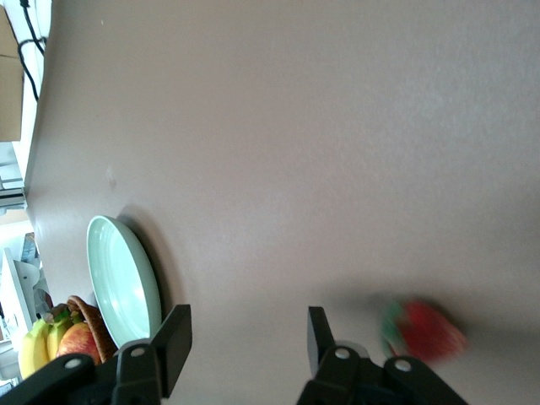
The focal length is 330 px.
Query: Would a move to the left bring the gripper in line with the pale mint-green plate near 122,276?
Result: Yes
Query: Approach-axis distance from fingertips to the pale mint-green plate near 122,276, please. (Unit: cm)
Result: 29.8 centimeters
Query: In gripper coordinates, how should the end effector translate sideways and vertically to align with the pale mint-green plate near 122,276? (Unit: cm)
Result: 20.1 centimeters to the left, 7.9 centimeters down
